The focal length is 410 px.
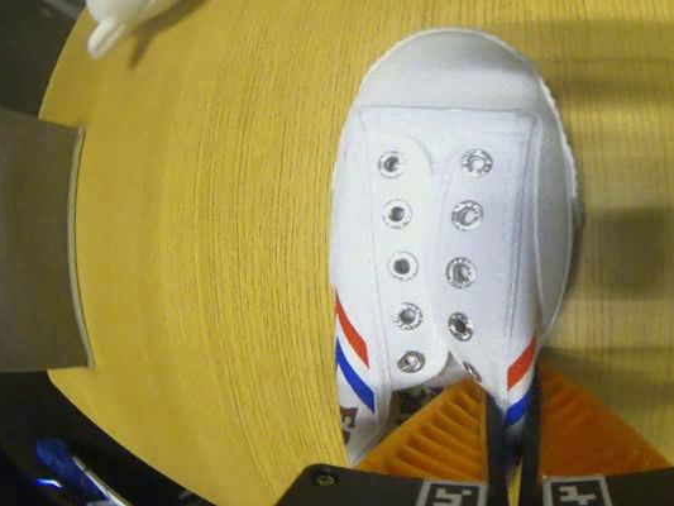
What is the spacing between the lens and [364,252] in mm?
132

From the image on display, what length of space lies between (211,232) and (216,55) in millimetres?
133

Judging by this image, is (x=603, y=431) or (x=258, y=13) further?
(x=258, y=13)

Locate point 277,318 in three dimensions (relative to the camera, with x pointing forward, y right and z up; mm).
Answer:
(218, -33, -39)

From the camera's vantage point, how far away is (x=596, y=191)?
5.23 inches

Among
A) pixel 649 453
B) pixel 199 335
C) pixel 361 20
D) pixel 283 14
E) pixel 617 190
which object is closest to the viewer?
pixel 649 453

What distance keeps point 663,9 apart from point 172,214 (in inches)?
12.09

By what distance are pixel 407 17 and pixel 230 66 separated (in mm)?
123

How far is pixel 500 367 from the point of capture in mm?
112

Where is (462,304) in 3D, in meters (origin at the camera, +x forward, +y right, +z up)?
(0.116, 0.035, -0.017)

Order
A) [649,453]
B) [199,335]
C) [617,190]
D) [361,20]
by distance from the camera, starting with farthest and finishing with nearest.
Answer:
[199,335] → [361,20] → [617,190] → [649,453]

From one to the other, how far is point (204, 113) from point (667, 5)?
26.9cm

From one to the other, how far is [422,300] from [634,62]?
0.14 m

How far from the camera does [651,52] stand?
11.4cm

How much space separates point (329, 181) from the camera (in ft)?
0.64

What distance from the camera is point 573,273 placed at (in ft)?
0.46

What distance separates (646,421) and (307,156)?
210mm

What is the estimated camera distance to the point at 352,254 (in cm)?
13.5

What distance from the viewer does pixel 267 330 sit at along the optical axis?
0.732 feet

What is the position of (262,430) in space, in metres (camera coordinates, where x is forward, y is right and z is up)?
(0.238, -0.058, -0.124)

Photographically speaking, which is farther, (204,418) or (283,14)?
(204,418)

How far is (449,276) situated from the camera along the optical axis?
0.385 ft

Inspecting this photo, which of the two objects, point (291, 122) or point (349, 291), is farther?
point (291, 122)
